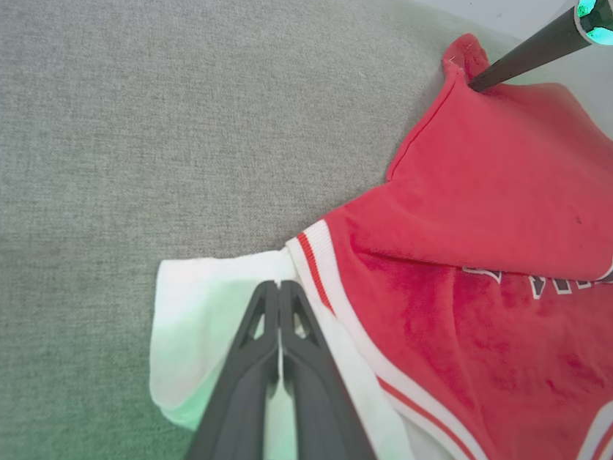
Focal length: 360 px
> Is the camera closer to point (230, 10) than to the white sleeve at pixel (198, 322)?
no
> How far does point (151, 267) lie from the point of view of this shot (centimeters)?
Close to 12.5 cm.
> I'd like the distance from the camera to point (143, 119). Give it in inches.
5.9 in.
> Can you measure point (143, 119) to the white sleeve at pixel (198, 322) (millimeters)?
That's roughly 92 mm.
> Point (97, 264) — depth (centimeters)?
Looks like 11.9 cm.
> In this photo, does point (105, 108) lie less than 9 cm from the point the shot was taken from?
no
